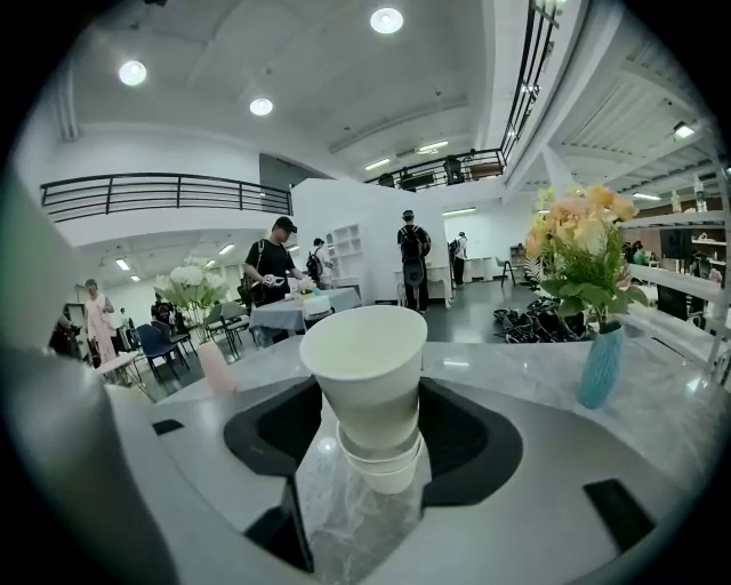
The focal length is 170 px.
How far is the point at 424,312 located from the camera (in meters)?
2.865

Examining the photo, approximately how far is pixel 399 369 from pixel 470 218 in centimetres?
543.5

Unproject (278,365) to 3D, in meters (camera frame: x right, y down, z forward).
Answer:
(-0.252, 0.192, 0.423)

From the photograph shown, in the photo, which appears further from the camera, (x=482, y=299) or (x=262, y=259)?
(x=482, y=299)

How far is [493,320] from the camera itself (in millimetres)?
2036

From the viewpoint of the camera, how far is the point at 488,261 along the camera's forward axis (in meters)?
4.196

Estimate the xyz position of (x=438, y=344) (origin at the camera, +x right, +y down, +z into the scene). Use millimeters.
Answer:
(174, 126, 416)

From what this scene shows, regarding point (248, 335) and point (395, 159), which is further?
point (395, 159)

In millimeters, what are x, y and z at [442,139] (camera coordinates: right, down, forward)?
(2372, -5078, 4266)

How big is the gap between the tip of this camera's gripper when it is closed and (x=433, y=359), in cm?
30.6

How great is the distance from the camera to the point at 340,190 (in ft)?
11.898

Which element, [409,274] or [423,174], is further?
[423,174]

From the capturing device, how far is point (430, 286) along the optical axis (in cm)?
309.5

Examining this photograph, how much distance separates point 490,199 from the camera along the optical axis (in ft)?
12.205

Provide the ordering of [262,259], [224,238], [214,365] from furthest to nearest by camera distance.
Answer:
[224,238] → [262,259] → [214,365]

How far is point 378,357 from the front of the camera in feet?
0.230

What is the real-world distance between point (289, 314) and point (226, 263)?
4.867 m

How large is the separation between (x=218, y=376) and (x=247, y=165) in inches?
222.32

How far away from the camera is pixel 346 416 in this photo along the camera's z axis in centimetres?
7.7

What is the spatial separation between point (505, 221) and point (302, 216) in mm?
5545

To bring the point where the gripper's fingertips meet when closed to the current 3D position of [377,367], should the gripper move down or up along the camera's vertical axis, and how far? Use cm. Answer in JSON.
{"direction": "up", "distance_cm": 2.4}

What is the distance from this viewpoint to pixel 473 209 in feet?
13.502

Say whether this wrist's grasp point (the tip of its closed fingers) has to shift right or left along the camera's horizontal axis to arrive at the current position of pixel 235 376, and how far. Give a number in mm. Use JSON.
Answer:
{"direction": "left", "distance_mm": 353}

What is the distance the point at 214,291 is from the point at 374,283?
341.7 cm

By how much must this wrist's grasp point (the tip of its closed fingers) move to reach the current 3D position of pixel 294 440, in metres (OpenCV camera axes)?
(-0.028, 0.014, -0.045)

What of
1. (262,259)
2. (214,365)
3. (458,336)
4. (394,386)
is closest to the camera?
(394,386)

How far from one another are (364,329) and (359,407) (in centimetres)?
3.7
